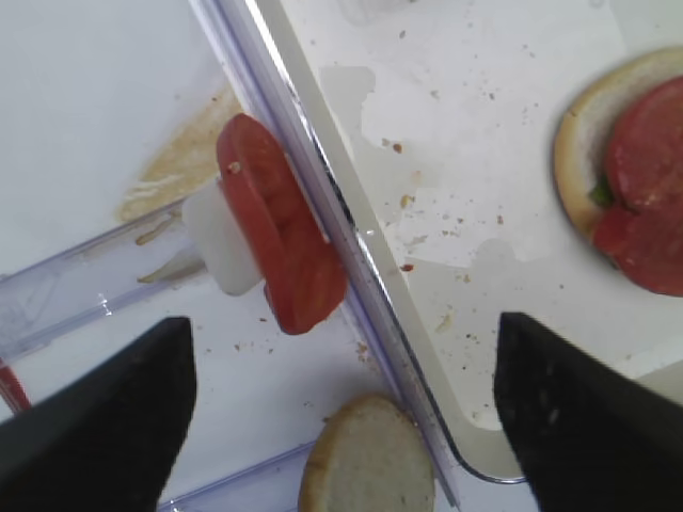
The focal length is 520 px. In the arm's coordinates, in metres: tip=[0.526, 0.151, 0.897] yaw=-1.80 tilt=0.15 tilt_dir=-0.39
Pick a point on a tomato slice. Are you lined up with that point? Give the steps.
Tomato slice: pixel (302, 269)
Going straight down, the gripper lands at: (337, 244)
Offset right in the picture ≈ -0.014 m
Offset up in the picture ≈ -0.003 m
Picture right, in the arm's axes = (cos(yaw), sin(yaw)) = (cos(-1.80), sin(-1.80)) = (-0.227, -0.974)
Picture up, in the arm's axes = (-sin(yaw), cos(yaw)) = (0.974, -0.227)
Move = offset right × picture right + offset up × picture up = -0.014 × (-0.227, -0.974) + (-0.003) × (0.974, -0.227) = (0.000, 0.014) m
Target = tip + move = (0.526, 0.151) + (0.000, 0.014) = (0.526, 0.165) m
Distance to move = √(0.000² + 0.014²) = 0.014 m
Lined up (within 0.02 m)? 0.014 < 0.02, so yes
